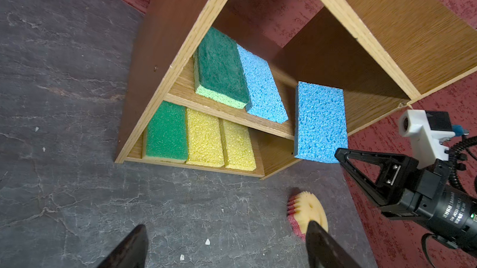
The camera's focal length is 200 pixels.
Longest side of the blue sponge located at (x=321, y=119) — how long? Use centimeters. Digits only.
12.4

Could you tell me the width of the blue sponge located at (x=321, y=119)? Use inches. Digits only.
3.2

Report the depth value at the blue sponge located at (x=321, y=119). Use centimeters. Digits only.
32.6

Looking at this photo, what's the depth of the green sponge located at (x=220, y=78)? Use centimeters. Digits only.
24.1

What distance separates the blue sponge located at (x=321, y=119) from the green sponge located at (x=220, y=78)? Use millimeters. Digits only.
188

